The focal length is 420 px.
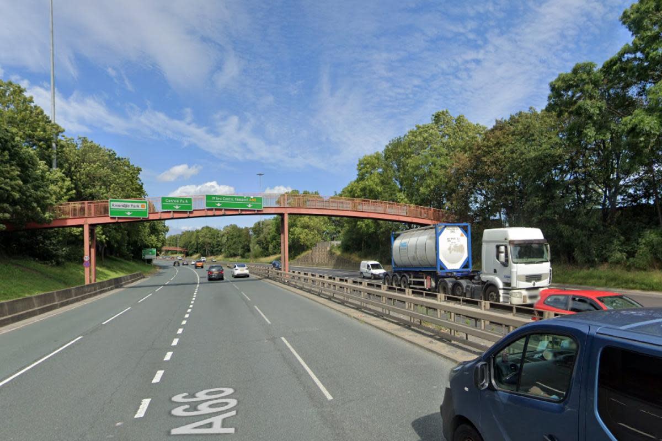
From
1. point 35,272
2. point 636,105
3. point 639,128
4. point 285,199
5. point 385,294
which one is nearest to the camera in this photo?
point 385,294

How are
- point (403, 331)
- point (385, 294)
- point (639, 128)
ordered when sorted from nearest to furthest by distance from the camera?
point (403, 331) → point (385, 294) → point (639, 128)

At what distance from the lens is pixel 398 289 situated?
79.9 ft

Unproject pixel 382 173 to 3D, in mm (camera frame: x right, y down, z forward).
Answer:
(7315, -6611, 59000)

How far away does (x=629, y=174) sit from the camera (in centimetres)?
2366

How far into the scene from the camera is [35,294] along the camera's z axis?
23.4 metres

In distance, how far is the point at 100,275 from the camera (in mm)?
41969

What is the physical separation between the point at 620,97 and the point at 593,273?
34.5 feet

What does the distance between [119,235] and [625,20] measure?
161 ft

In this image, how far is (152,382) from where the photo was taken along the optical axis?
7074mm

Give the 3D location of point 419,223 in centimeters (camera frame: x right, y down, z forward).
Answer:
(907, 31, 4262)

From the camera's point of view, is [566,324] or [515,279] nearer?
[566,324]

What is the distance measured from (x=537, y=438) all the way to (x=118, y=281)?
38851mm

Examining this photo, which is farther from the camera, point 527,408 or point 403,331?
point 403,331

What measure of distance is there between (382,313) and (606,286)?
1685cm

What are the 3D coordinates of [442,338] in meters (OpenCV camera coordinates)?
(2.61, 2.76, 9.77)

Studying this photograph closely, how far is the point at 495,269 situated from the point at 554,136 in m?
16.6

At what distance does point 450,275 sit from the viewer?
21.7 m

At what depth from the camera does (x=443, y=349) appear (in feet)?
28.7

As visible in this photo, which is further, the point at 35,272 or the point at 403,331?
the point at 35,272

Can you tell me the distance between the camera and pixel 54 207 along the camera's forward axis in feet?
107

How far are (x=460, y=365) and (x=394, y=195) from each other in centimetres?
5319

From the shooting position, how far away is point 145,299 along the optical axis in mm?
24000
